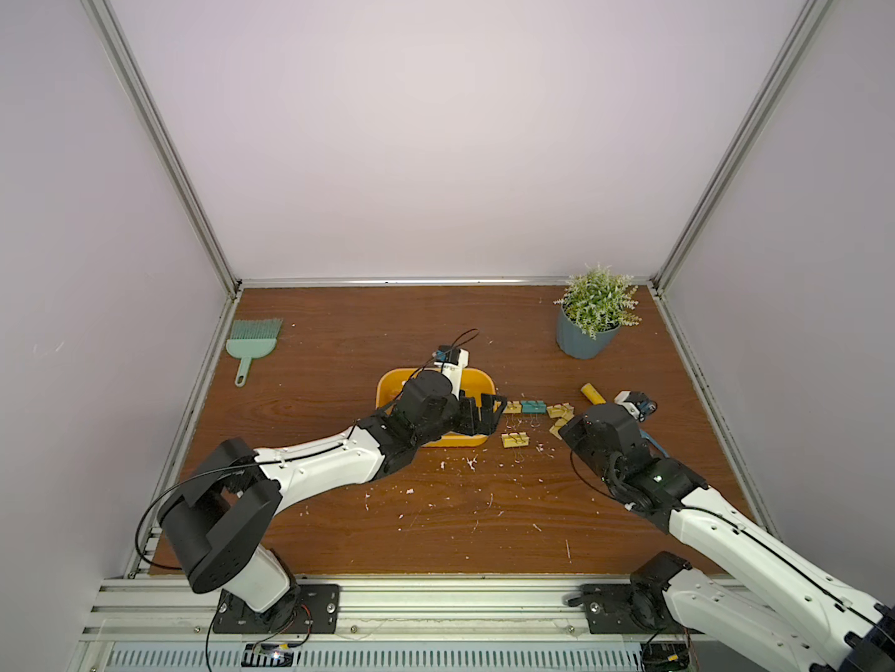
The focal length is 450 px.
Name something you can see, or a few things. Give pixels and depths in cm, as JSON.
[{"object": "green plastic dustpan brush", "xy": [250, 340], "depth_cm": 112.2}, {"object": "aluminium front rail", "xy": [456, 607], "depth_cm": 76.2}, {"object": "potted green plant", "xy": [598, 300], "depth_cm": 96.1}]
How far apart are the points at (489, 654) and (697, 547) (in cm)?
38.0
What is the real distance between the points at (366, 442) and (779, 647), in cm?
51.3
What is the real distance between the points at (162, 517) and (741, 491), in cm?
99.7
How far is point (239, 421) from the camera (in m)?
0.990
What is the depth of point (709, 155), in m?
1.022
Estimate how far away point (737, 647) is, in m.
0.539
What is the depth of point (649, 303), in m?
1.194
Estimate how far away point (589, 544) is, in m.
0.819
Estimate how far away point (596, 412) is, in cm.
64.4
